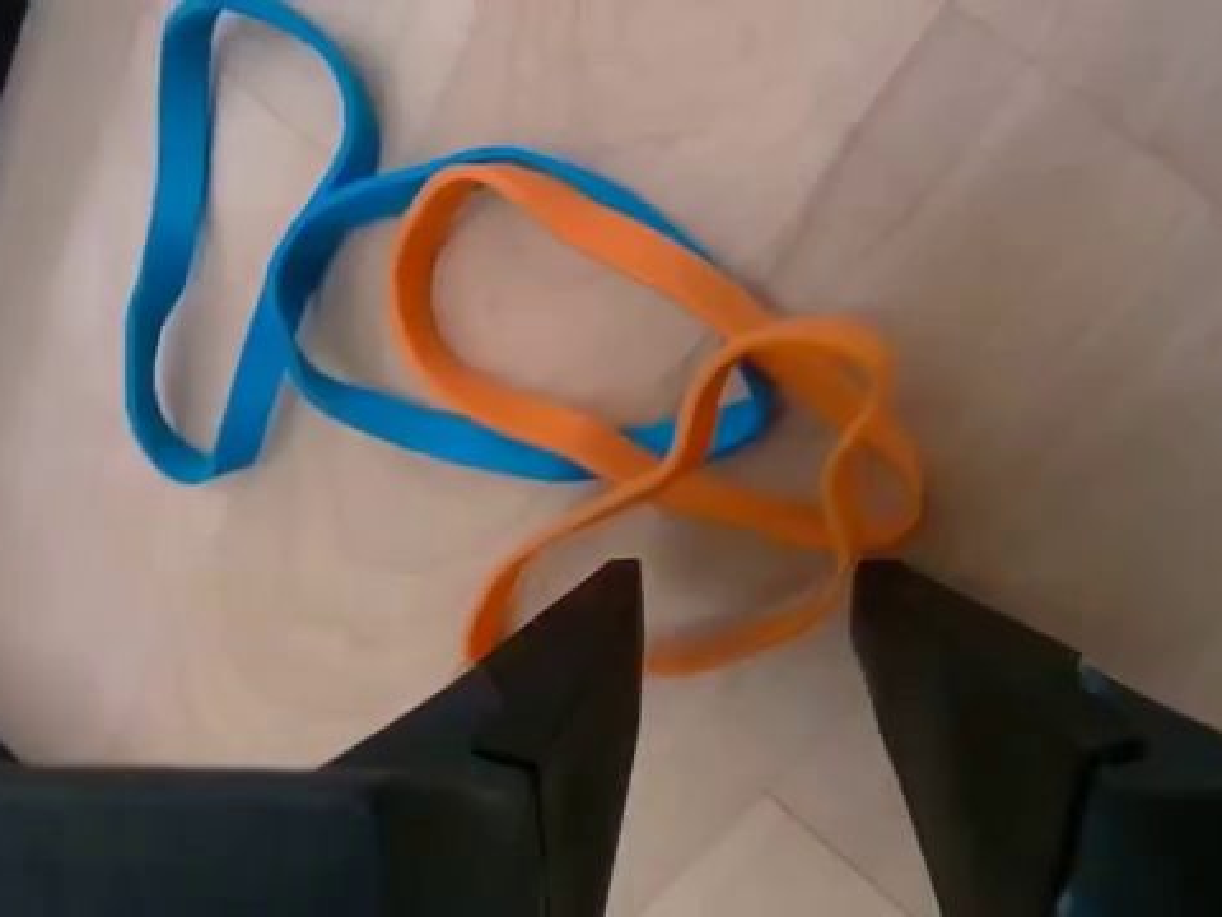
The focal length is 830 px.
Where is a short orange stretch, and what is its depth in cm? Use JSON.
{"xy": [823, 357], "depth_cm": 9.2}
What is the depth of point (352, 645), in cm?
12.4
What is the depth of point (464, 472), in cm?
11.1
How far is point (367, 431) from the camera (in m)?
0.110
